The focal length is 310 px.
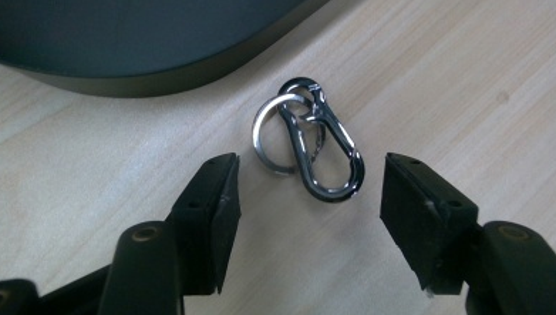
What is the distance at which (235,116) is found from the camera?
11.9 centimetres

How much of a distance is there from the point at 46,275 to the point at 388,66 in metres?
0.152

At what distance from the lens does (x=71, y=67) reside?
0.110m

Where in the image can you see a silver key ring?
(265, 133)

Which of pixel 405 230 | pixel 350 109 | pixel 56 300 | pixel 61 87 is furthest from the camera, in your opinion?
pixel 350 109

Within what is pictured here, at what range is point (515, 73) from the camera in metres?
0.138

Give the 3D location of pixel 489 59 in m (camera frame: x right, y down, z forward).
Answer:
(0.095, -0.044, 0.136)

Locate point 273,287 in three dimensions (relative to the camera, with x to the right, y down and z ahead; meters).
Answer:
(-0.002, 0.051, 0.121)

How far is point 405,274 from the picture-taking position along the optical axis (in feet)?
0.425

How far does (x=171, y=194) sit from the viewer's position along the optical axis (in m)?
0.115

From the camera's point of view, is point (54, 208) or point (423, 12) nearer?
point (54, 208)

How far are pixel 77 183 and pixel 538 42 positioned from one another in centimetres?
20.5

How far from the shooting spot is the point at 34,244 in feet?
0.356

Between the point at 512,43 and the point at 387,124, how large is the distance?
0.240 feet

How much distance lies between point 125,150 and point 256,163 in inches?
1.89

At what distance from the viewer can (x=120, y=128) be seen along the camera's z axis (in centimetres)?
11.3

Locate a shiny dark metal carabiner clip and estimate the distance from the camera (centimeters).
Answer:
(322, 144), 12.4 centimeters

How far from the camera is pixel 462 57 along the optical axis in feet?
0.441

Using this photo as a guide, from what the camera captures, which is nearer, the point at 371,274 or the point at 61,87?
the point at 61,87
